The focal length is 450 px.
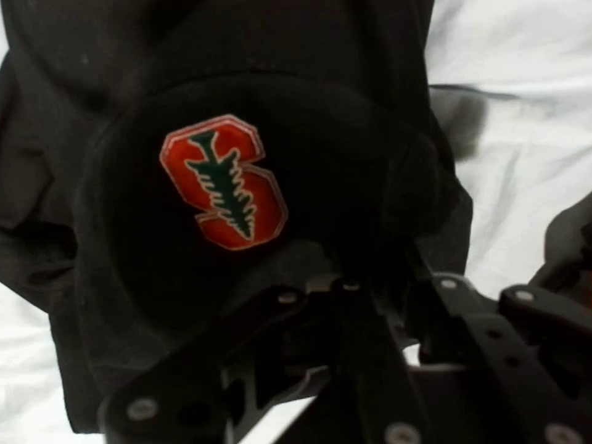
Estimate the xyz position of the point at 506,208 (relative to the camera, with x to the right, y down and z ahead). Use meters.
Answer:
(0.107, -0.007, 0.232)

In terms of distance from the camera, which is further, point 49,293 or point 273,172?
point 49,293

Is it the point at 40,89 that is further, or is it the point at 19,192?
the point at 19,192

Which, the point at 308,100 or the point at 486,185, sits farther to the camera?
the point at 486,185

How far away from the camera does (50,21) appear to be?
0.145 m

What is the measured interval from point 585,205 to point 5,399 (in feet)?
1.144

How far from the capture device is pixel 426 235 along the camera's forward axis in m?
0.162

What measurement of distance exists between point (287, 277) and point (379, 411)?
8.9 centimetres

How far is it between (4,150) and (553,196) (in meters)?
0.257

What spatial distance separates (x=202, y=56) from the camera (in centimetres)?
13.9

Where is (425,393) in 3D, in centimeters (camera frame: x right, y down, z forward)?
(2.5, 3.4, 8.9)

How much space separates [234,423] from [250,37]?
4.28 inches

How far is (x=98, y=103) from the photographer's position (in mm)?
146

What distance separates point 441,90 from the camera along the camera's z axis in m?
0.204

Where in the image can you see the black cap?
[222,185]

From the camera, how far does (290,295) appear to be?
0.122 m

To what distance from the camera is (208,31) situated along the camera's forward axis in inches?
5.45

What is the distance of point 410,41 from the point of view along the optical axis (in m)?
0.155
